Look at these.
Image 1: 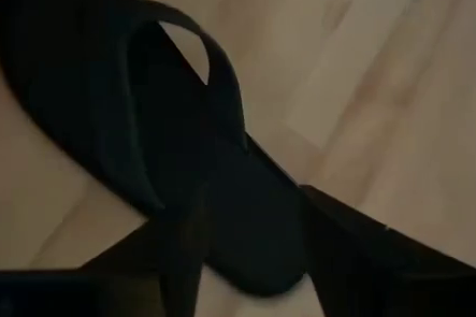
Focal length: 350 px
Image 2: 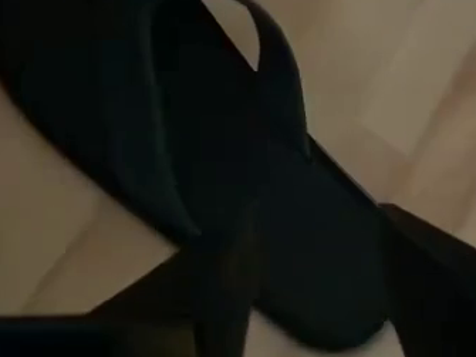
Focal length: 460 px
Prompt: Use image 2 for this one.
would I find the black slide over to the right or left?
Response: left

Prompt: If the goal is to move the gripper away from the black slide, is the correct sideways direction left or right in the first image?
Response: right

